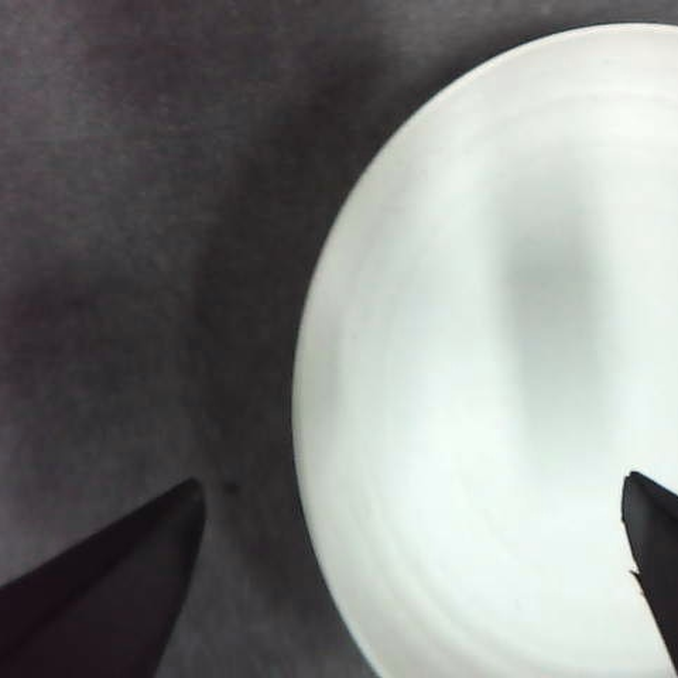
[request] Tell me the end-effector-frame translation to the white plate located at (585, 278).
[reply] 5.0 centimeters to the right, 2.1 centimeters up, 8.1 centimeters forward.
